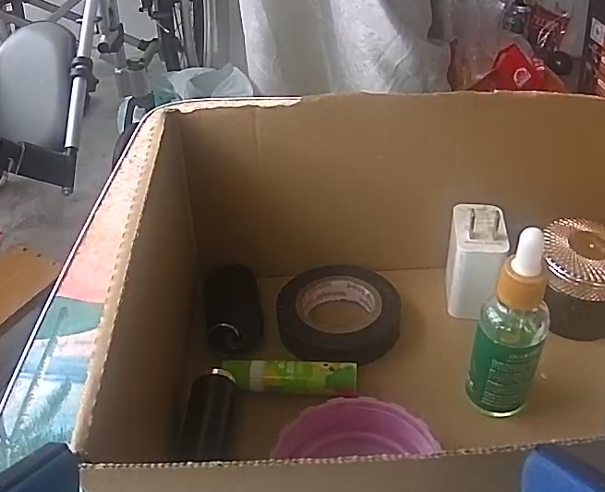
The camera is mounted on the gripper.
The 3D distance between pixel 366,160 and pixel 218,448 comes to 17.4 cm.
The distance from the camera to pixel 218,448 is 30.1 cm.
The camera is separated from pixel 338,345 by 35.4 cm.
The estimated depth of pixel 366,160 from the camera is 37.9 cm.
Pixel 577,375 is farther from the camera than pixel 146,315 by 7.0 cm.
Compared with pixel 539,475, pixel 564,58 is farther from the lens by 175.7 cm.
The 3D distance between pixel 564,58 and pixel 338,345 comes to 180.0 cm.
